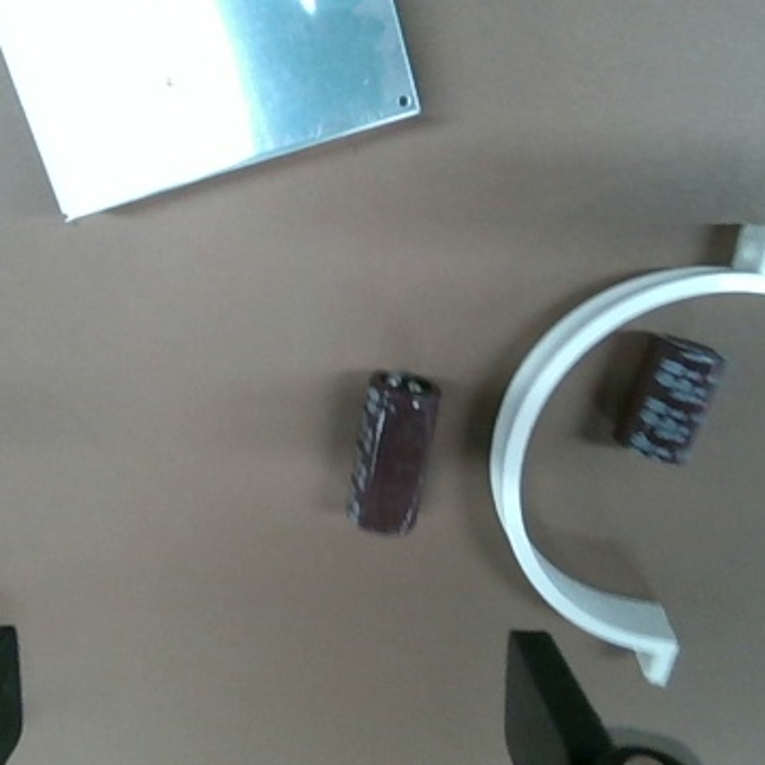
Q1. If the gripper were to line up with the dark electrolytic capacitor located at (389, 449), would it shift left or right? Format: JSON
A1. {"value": "right"}

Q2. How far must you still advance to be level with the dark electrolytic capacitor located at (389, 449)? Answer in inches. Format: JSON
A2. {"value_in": 6.5}

